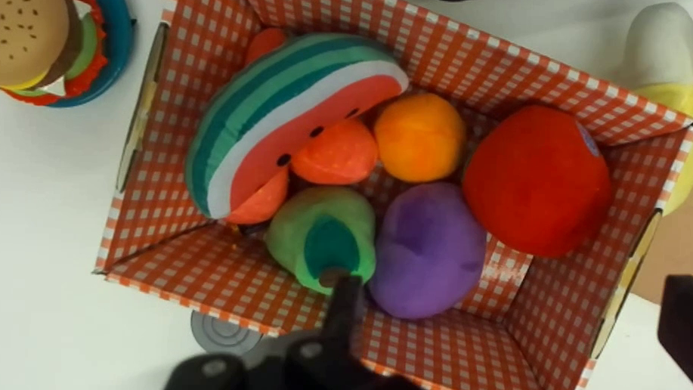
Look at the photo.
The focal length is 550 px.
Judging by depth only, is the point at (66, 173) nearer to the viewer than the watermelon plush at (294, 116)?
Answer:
No.
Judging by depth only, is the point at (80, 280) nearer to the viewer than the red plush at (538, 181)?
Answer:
No.
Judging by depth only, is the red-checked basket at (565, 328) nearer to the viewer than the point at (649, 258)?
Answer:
Yes.
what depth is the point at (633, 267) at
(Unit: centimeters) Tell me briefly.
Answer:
The point at (633, 267) sits 26.4 cm from the camera.
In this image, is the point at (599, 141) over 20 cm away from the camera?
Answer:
Yes.
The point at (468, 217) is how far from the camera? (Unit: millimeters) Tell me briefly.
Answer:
The depth of the point at (468, 217) is 312 mm.
